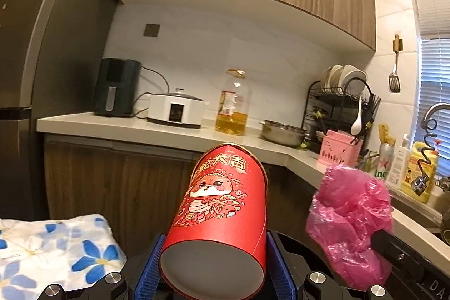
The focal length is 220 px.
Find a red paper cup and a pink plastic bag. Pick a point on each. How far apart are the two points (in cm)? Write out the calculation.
Red paper cup: pixel (213, 255), depth ≈ 8.8 cm
Pink plastic bag: pixel (350, 205), depth ≈ 16.2 cm
Gap across the image ≈ 11.8 cm
Depth gap = 16.2 - 8.8 = 7.4 cm
Straight-line distance = sqrt(gap across the image^2 + depth gap^2) = sqrt(11.8^2 + 7.4^2) = 13.9 cm
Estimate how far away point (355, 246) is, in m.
0.143
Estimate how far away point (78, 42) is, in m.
0.703
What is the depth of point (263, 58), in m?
1.157
